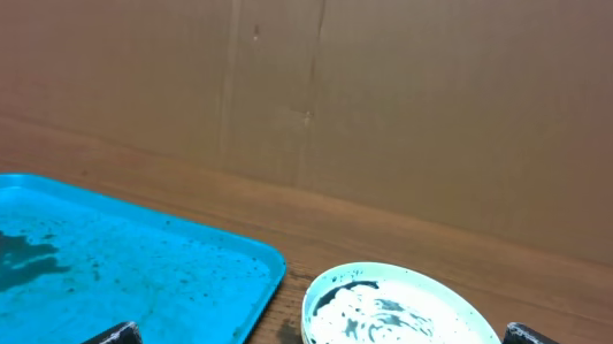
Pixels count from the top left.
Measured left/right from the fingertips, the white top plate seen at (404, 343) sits 7.5 cm to the right.
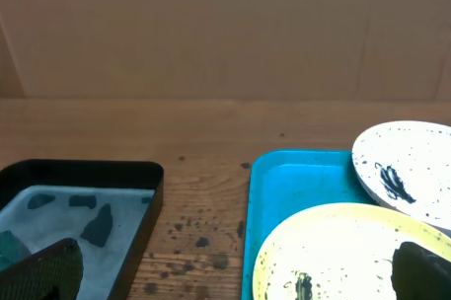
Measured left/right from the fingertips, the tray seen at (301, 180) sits 7.6 cm to the right.
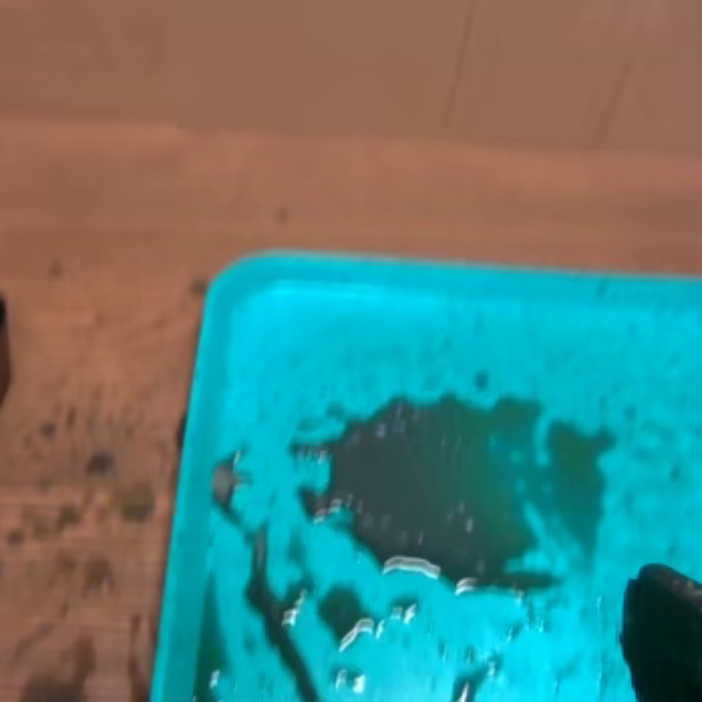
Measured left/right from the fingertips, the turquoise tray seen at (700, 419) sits 21.0 cm to the right.
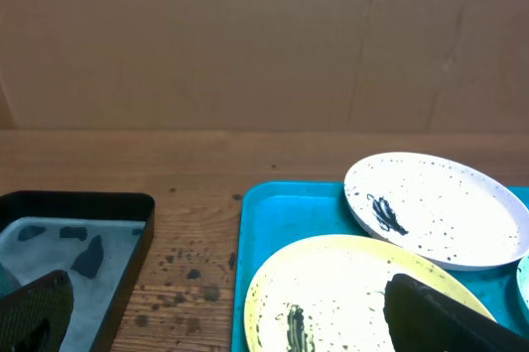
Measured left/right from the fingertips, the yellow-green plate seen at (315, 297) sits 7.5 cm to the right.
